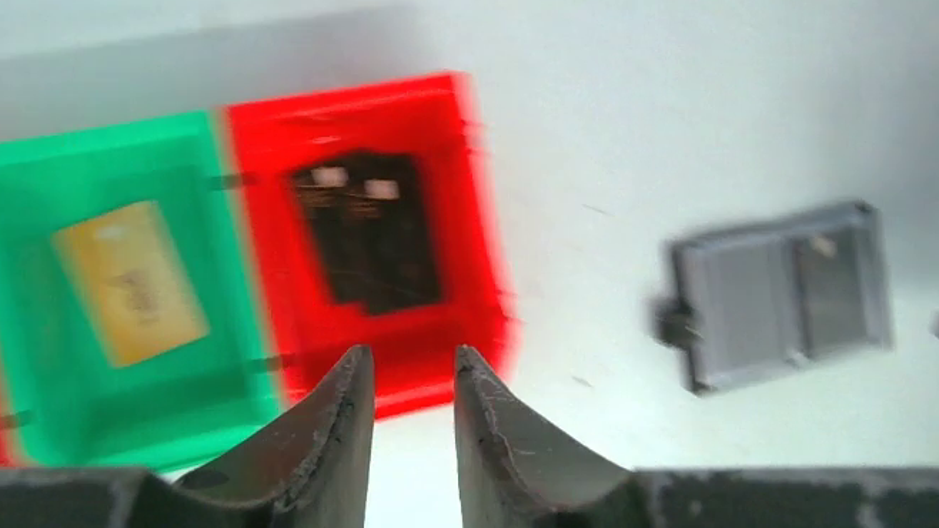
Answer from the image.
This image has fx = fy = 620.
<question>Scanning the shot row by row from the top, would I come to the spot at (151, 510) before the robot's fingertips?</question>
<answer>no</answer>
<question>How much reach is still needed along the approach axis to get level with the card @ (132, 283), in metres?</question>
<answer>0.147</answer>
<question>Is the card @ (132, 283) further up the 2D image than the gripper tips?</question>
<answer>yes</answer>
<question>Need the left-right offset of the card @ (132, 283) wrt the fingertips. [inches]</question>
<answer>left 6.5</answer>
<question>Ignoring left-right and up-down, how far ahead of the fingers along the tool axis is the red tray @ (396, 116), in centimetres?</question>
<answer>19.2</answer>
